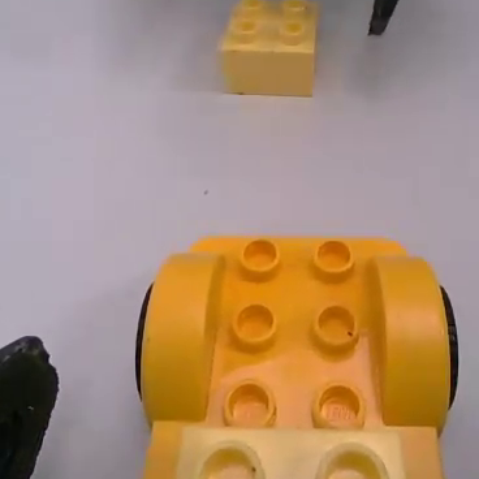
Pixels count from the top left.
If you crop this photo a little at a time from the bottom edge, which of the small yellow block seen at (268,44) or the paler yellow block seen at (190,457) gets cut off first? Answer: the paler yellow block
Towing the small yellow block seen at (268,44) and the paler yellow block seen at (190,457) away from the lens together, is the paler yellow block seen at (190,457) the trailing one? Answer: yes
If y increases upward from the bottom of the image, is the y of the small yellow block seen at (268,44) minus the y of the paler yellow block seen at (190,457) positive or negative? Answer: positive
